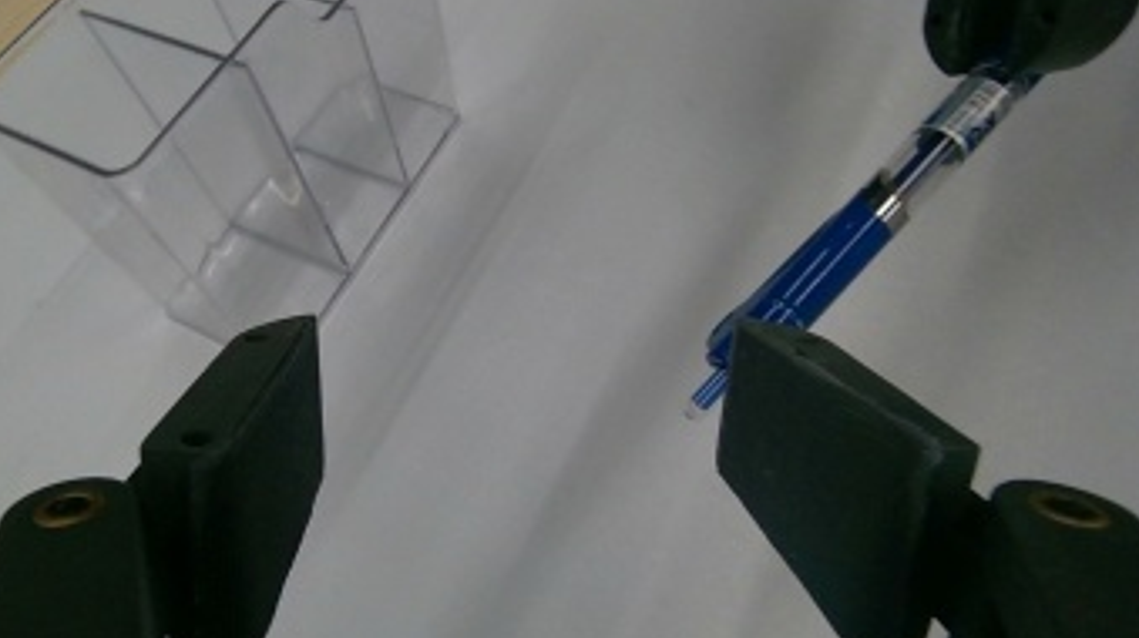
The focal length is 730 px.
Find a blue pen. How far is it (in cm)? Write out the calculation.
Location: (814, 273)
Edges: (835, 218), (873, 256)
Apparent size = sqrt((873 - 835)^2 + (256 - 218)^2) = 54 px
True size ≈ 1.1 cm
Depth = focal length * true size / apparent size = 730 * 1.1 / 54 = 14.9 cm
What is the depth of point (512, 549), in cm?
21.4
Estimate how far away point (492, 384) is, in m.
0.237
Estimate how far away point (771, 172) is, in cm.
25.9
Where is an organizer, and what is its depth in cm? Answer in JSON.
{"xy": [216, 102], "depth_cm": 17.2}
